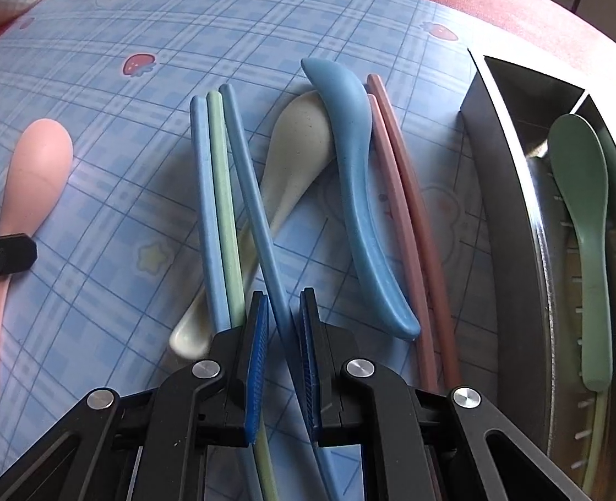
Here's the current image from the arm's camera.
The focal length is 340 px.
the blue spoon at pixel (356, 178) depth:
0.138 m
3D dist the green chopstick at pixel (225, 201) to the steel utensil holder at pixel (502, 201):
0.115 m
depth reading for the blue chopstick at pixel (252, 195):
0.129 m
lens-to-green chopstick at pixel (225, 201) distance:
0.125 m
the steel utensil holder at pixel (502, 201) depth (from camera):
0.127 m
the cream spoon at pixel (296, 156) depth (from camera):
0.137 m
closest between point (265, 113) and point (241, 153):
point (241, 153)
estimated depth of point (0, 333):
0.115 m
